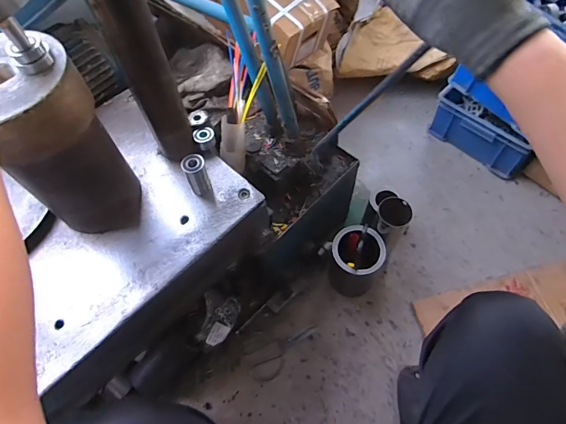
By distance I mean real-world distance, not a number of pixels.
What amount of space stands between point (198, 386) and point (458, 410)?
0.611 meters

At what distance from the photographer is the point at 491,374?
43.8 cm

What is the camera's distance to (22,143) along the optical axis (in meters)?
0.411

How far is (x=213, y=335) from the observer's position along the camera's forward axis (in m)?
0.854

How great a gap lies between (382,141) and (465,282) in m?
0.490

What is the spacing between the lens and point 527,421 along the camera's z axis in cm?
43.6

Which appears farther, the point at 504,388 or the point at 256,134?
the point at 256,134

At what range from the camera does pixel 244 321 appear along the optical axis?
0.925m

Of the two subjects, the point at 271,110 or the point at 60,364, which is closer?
the point at 60,364

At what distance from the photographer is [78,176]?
0.496m

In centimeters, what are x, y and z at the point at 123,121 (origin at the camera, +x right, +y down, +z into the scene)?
(-29.8, -17.0, 71.5)

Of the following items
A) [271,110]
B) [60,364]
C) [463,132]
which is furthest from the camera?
[463,132]

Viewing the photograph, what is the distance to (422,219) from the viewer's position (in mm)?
1093

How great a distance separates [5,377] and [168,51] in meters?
0.977

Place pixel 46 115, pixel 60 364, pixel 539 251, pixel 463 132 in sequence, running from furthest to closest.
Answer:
pixel 463 132 → pixel 539 251 → pixel 60 364 → pixel 46 115

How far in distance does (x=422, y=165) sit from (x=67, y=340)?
1.049 m

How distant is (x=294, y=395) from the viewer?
34.84 inches

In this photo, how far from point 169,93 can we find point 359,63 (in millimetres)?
879

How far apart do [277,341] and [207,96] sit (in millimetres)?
599

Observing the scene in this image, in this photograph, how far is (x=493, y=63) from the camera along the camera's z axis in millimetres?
312

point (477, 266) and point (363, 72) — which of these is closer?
point (477, 266)

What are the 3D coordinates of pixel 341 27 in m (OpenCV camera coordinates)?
(0.201, -0.633, 1.311)

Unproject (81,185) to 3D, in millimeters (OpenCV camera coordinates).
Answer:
(-269, -36, 509)
